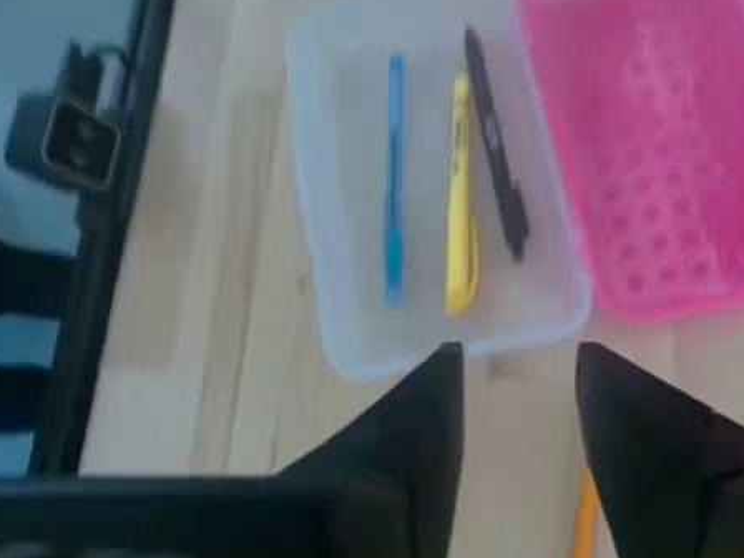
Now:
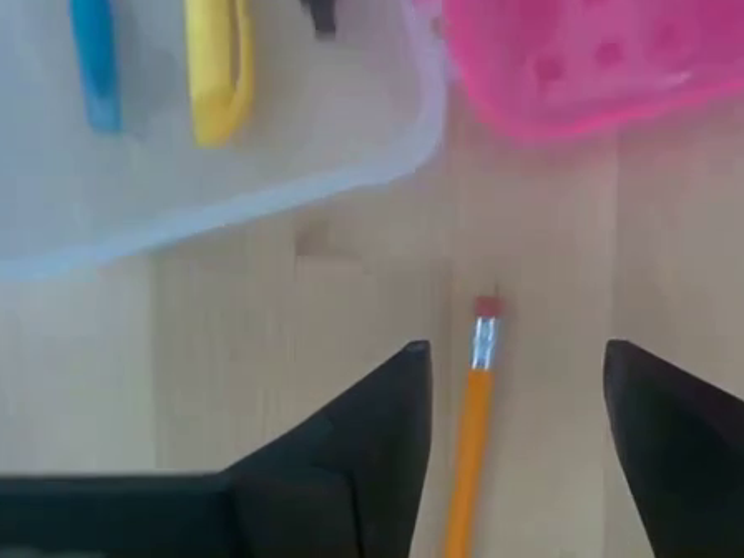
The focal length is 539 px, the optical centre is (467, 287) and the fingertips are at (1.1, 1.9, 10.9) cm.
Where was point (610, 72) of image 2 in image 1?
[671, 285]
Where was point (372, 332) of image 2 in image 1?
[532, 431]
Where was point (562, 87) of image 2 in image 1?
[643, 292]
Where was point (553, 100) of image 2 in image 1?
[640, 299]
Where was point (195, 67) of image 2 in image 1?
[452, 274]
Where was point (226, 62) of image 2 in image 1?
[466, 269]
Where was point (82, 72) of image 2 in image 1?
[384, 272]
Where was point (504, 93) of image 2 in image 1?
[615, 295]
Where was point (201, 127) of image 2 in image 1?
[450, 304]
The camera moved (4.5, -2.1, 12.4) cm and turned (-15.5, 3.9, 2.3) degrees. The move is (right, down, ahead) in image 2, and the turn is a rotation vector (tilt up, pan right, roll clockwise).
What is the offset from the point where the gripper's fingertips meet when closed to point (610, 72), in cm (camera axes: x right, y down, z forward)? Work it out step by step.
Same point in image 1: (671, 285)
Lens distortion: small
With the camera's turn undone = (671, 285) rotated by (15.5, -3.9, -2.3) degrees = (634, 129)
Shift in y = 129 - 72 = 57 px
Pixels from centre = 129 - 287 = -158 px
Depth = (focal length * move down - pixels from centre * move ahead) / shift = (539 * (-2.1) - (-158) * 12.4) / 57 = (-1131.9 - (-1959.2)) / 57 = 827.3 / 57 = 14.5 cm
Right of the camera = (x - centre x) * depth / focal length = (610 - 467) * 14.5 / 539 = 3.8 cm
Down from the camera = (y - centre y) * depth / focal length = (72 - 287) * 14.5 / 539 = -5.8 cm
Offset = (right, down, depth) - fingertips = (3.8, -5.8, 14.5) - (1.1, 1.9, 10.9) = (2.7, -7.7, 3.6) cm
Between the fingers? no
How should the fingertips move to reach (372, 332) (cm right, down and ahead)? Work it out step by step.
Same point in image 1: (532, 431)
Lens distortion: small
With the camera's turn undone = (532, 431) rotated by (15.5, -3.9, -2.3) degrees = (496, 280)
Shift in x = 496 - 372 = 124 px
Pixels from centre = 496 - 467 = 29 px
Depth = (focal length * move right - pixels from centre * move ahead) / shift = (539 * 4.5 - 29 * 12.4) / 124 = (2425.5 - 359.6) / 124 = 2065.9 / 124 = 16.7 cm
Right of the camera = (x - centre x) * depth / focal length = (372 - 467) * 16.7 / 539 = -2.9 cm
Down from the camera = (y - centre y) * depth / focal length = (332 - 287) * 16.7 / 539 = 1.4 cm
Offset = (right, down, depth) - fingertips = (-2.9, 1.4, 16.7) - (1.1, 1.9, 10.9) = (-4.0, -0.5, 5.8) cm
Between the fingers? no
